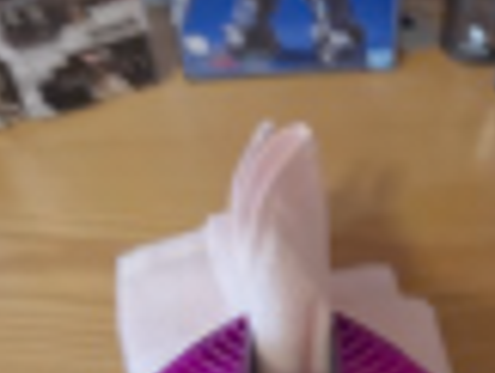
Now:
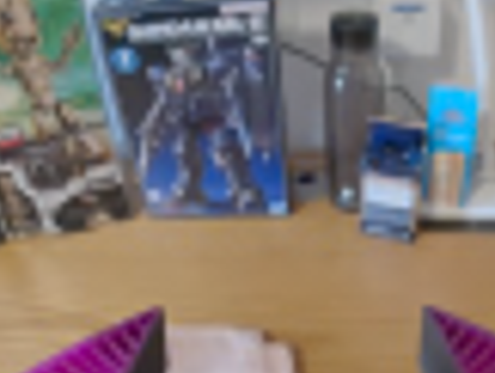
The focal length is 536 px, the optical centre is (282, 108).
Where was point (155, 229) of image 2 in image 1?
[195, 97]
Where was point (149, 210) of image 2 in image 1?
[187, 69]
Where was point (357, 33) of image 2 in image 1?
out of view
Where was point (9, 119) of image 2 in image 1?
out of view
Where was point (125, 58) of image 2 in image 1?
out of view
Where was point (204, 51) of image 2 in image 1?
out of view
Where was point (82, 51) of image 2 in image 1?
out of view
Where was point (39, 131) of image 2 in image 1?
out of view
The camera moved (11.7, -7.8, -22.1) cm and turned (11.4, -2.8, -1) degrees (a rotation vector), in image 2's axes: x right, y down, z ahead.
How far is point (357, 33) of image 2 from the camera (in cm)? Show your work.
Same point in image 1: out of view, so can't triangulate
Depth: about 59.1 cm
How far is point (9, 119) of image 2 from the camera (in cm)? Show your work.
Same point in image 1: out of view, so can't triangulate
Depth: about 61.0 cm
